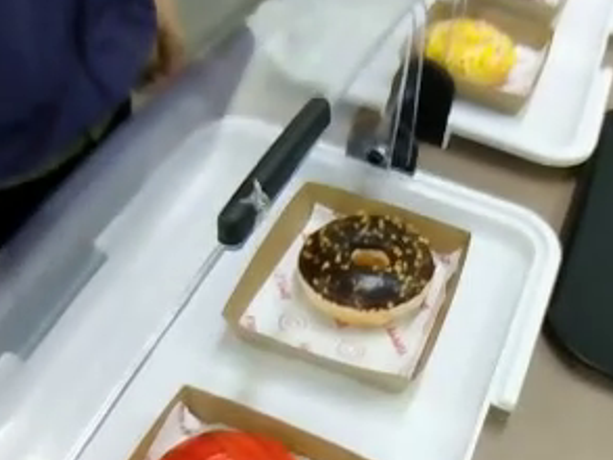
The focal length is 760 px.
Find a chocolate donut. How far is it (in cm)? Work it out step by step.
Pixel: (365, 264)
Opposite edges: (298, 269), (434, 269)
Span in the image = 434 - 298 = 136 px
True span ≈ 9.2 cm
Depth = focal length × true span / span in the image = 760 × 9.2 / 136 = 51.4 cm
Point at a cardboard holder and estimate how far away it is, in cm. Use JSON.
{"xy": [216, 410], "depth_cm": 43.9}
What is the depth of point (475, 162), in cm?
64.4
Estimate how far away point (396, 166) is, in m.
0.57
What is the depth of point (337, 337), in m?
0.51
